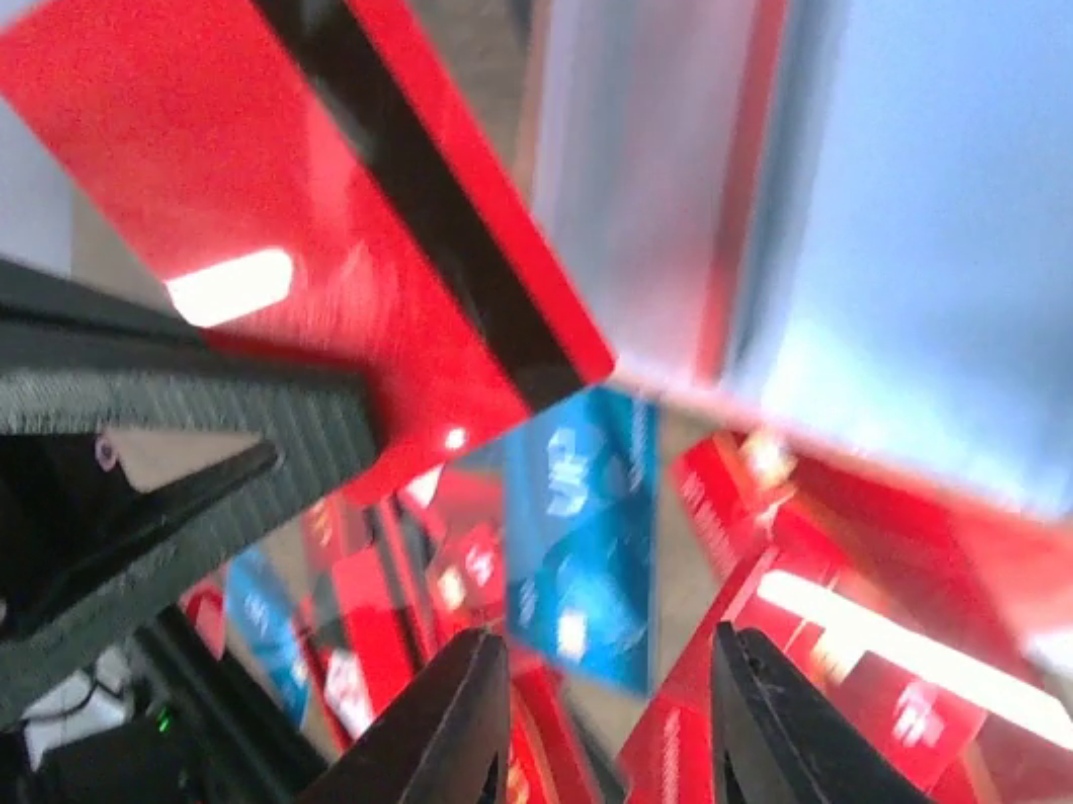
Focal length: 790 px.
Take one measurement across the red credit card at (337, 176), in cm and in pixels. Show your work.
Actual span ≈ 5.2 cm
Endpoints: (164, 278), (463, 103)
Span in the image = √((463 - 164)² + (278 - 103)²) = 346 px
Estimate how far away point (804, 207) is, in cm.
14.2
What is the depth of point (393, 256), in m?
0.115
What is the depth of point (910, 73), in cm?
12.8
